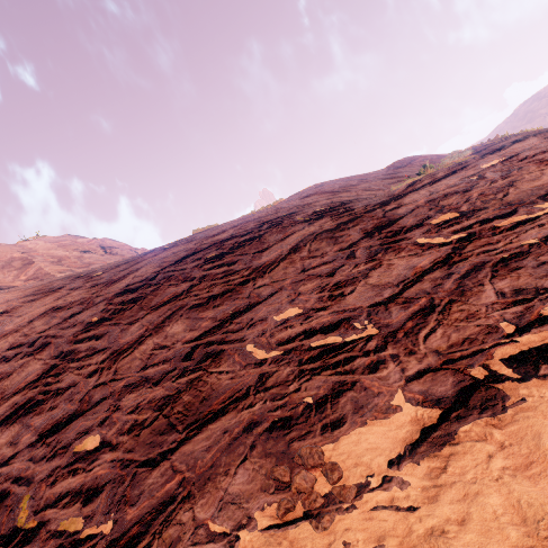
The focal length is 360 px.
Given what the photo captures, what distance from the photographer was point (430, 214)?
6.34m

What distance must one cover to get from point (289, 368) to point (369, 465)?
162 centimetres

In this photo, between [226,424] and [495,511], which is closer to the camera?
[495,511]

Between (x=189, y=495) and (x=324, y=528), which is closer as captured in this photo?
(x=324, y=528)

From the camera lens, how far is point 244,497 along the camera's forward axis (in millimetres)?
2454

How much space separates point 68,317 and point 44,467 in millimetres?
4880

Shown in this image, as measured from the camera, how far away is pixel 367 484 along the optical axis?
6.97ft

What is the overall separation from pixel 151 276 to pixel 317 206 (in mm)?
4816

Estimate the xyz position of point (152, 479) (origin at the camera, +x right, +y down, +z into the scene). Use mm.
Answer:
(-1122, 1898, 3099)

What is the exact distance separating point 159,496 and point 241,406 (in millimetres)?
1091

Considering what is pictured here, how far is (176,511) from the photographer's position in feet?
8.62

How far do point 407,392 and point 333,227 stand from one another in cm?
501

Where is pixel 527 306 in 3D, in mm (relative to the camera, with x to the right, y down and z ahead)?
(2059, 284, 3098)

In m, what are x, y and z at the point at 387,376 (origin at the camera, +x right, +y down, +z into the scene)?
(0.94, 0.87, 3.05)

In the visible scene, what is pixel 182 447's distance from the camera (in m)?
3.35

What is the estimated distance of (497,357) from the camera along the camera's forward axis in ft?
8.75

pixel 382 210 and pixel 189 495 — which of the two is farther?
pixel 382 210

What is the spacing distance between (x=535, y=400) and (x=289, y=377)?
204 cm

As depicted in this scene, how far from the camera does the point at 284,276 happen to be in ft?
20.6

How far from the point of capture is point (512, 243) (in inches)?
171

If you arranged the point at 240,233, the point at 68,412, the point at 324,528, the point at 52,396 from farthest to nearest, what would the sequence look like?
the point at 240,233 > the point at 52,396 > the point at 68,412 > the point at 324,528

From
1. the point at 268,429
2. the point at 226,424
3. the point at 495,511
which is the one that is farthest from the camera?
the point at 226,424

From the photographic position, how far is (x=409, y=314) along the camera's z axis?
3788mm
